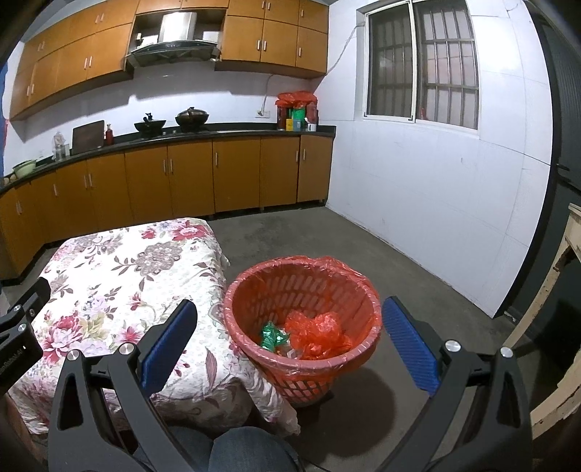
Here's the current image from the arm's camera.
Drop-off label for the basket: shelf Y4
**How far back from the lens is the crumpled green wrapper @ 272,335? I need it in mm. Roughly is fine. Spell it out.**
four hundred forty-five millimetres

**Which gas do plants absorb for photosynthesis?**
Carbon dioxide

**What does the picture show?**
A kitchen with brown cabinets, a table with a floral cloth, and a large red basket, seen past black gripper fingers with blue pads.

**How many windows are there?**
One

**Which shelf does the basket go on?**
The basket goes on shelf Y4.

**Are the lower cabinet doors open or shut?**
Shut

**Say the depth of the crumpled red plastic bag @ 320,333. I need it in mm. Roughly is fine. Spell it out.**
four hundred one millimetres

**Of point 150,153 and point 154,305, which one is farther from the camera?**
point 150,153

